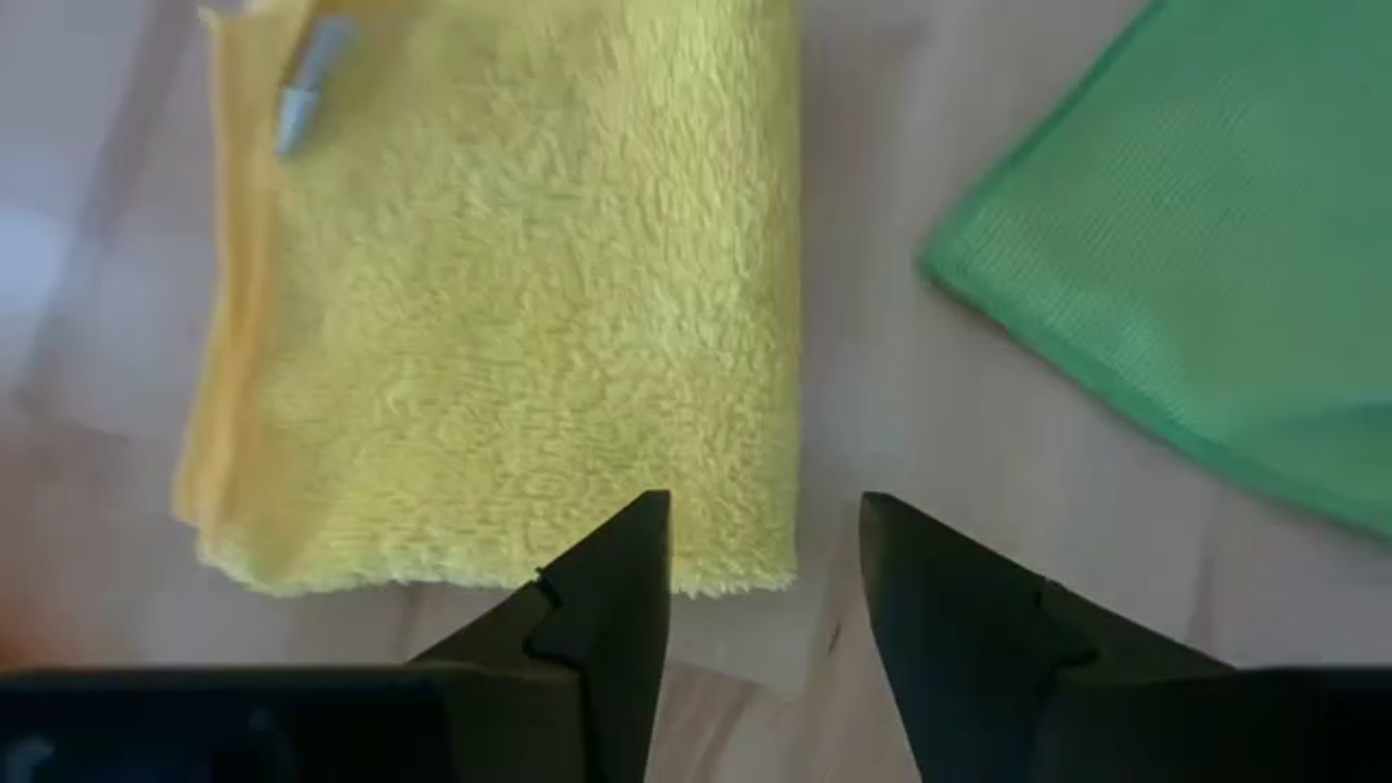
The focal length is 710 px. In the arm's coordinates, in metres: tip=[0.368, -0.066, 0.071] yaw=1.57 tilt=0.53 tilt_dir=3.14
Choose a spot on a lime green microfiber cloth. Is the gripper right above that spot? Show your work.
Lime green microfiber cloth: pixel (1166, 242)
Where the gripper would land: (750, 522)
Offset right in the picture ~ 0.106 m
Offset up in the picture ~ 0.067 m
Picture right, in the arm's axes = (cos(yaw), sin(yaw)) = (cos(1.57), sin(1.57)) = (0.001, 1.000)
Picture up, in the arm's axes = (-sin(yaw), cos(yaw)) = (-1.000, 0.001)
Move = offset right * picture right + offset up * picture up = 0.106 * (0.001, 1.000) + 0.067 * (-1.000, 0.001) = (-0.067, 0.106) m
New position = tip + move = (0.368, -0.066) + (-0.067, 0.106) = (0.301, 0.040) m
Distance to move = sqrt((-0.067)**2 + 0.106**2) = 0.125 m
Lined up (within 0.02 m)? 0.125 >= 0.02, so no
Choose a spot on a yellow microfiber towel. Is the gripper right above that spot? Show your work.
Yellow microfiber towel: pixel (505, 338)
Where the gripper would land: (750, 522)
Offset right in the picture ~ -0.057 m
Offset up in the picture ~ 0.044 m
Picture right, in the arm's axes = (cos(yaw), sin(yaw)) = (cos(1.57), sin(1.57)) = (0.001, 1.000)
Picture up, in the arm's axes = (-sin(yaw), cos(yaw)) = (-1.000, 0.001)
Move = offset right * picture right + offset up * picture up = -0.057 * (0.001, 1.000) + 0.044 * (-1.000, 0.001) = (-0.044, -0.057) m
New position = tip + move = (0.368, -0.066) + (-0.044, -0.057) = (0.324, -0.123) m
Distance to move = sqrt((-0.044)**2 + (-0.057)**2) = 0.072 m
Lined up (within 0.02 m)? 0.072 >= 0.02, so no
